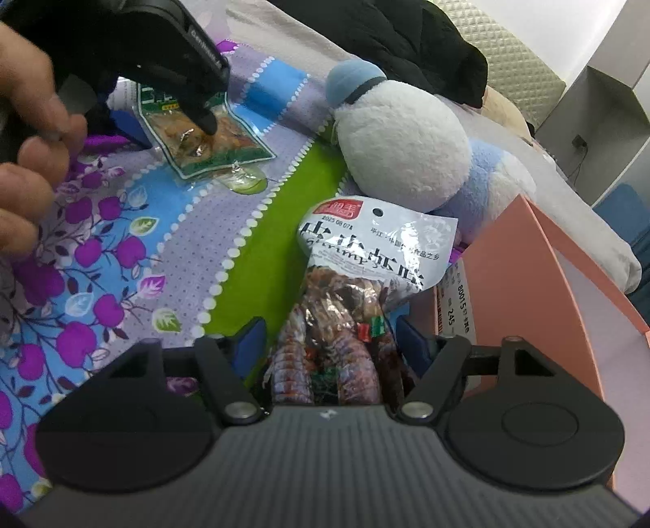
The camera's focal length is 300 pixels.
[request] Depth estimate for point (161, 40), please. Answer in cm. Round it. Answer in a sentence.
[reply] From the viewpoint of this photo, point (161, 40) is 10 centimetres away.
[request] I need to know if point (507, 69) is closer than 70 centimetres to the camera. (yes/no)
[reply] no
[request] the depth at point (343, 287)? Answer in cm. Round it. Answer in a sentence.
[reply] Relative to the camera, point (343, 287) sits at a depth of 14 centimetres.
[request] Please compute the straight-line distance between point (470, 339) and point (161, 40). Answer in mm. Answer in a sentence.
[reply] Between point (470, 339) and point (161, 40), the distance is 213 millimetres.
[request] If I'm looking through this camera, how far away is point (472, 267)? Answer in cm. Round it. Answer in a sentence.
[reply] In this image, the depth of point (472, 267) is roughly 17 centimetres.
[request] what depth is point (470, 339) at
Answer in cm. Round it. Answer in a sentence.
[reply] Point (470, 339) sits 14 centimetres from the camera.
